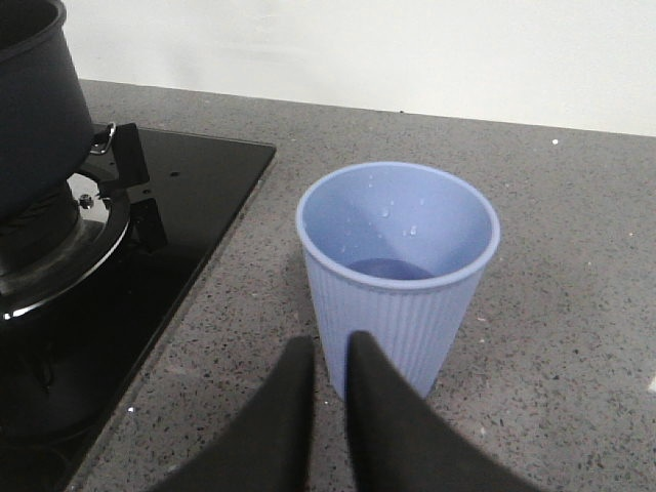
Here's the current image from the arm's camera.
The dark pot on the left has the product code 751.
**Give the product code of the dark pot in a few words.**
Product code 751

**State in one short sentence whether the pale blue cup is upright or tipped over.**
The cup is standing upright.

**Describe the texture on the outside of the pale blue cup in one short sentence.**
The outside of the cup has fine vertical ridges.

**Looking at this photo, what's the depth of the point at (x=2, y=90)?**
9.7 inches

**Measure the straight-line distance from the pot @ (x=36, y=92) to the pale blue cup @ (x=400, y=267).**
8.3 inches

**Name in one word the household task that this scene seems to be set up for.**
Cooking

